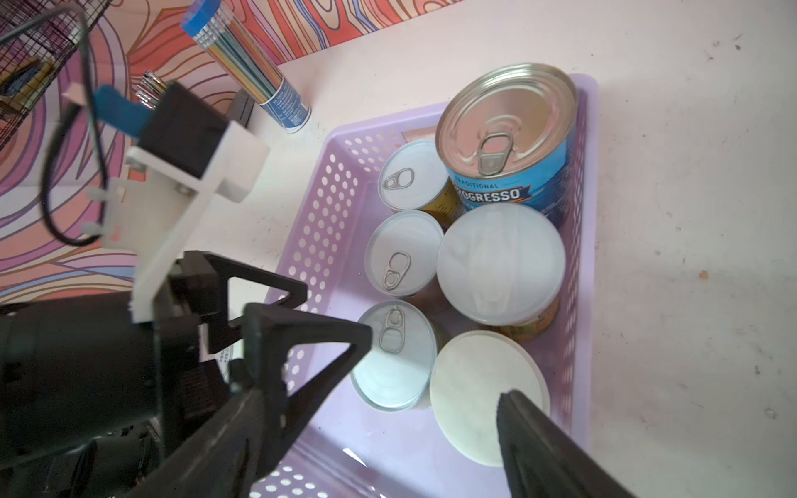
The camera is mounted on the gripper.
which farther the white-topped can near 502,247 or the lilac basket: the lilac basket
the wider blue-labelled tin near 507,121 grasp width: 0.086 metres
the white-topped can near 502,247 aperture needed: 0.077 metres
